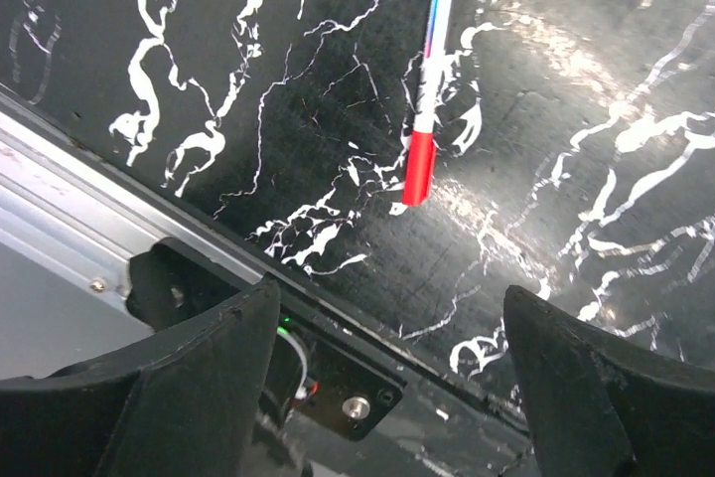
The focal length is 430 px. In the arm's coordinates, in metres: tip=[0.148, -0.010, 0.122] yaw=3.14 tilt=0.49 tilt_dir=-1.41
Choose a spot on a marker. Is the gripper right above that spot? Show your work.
Marker: at (422, 149)
Spot straight below the gripper: (407, 204)
Gap right in the image ≈ 0.008 m
Gap up in the image ≈ 0.032 m
Image right, in the arm's axes = (cos(yaw), sin(yaw)) = (cos(3.14), sin(3.14)) = (-1.000, 0.002)
Image up, in the arm's axes = (-sin(yaw), cos(yaw)) = (-0.002, -1.000)
Move = gap right × image right + gap up × image up = 0.008 × (-1.000, 0.002) + 0.032 × (-0.002, -1.000) = (-0.008, -0.032) m
New position = tip + move = (0.148, -0.010) + (-0.008, -0.032) = (0.140, -0.042) m
Length of the move = √((-0.008)² + (-0.032)²) = 0.033 m
Lined up (within 0.02 m)? 0.033 ≥ 0.02, so no
